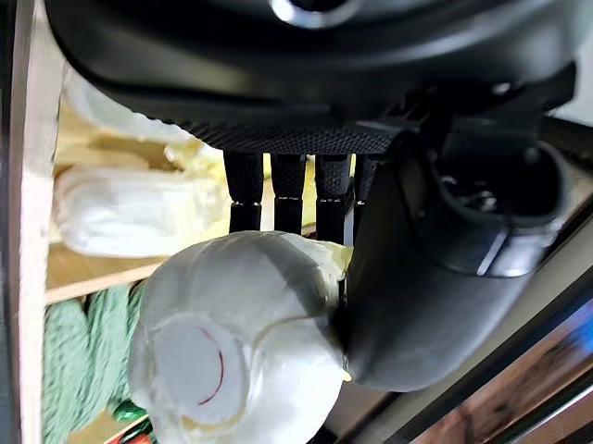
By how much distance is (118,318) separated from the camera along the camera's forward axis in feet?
1.122

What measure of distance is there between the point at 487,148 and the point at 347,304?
4.7 cm

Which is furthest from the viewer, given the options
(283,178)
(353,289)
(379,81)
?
(283,178)

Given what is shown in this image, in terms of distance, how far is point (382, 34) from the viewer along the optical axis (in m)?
0.041

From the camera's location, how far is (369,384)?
0.252 feet

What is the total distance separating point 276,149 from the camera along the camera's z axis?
0.268 ft

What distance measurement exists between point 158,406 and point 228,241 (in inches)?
2.00

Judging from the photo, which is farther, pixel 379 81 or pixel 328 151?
pixel 328 151

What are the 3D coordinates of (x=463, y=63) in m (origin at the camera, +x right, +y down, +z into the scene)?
(0.023, -0.025, 0.042)

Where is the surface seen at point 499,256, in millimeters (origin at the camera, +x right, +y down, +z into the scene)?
(29, 4, 44)

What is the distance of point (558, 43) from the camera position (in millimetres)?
41

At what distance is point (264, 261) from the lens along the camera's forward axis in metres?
0.081

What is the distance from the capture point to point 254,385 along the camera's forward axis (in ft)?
0.245

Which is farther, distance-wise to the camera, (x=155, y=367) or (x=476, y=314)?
(x=155, y=367)

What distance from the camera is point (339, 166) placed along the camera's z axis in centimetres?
13.6

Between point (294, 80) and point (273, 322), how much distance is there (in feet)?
0.187

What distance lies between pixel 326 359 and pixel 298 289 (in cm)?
2.0

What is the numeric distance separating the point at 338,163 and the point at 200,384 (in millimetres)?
104

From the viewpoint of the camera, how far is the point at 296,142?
0.251ft

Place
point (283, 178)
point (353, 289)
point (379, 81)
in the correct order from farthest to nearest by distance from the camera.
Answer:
point (283, 178) → point (353, 289) → point (379, 81)

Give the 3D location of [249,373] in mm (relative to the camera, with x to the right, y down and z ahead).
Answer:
(-16, 37, 74)

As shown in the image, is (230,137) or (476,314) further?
(230,137)
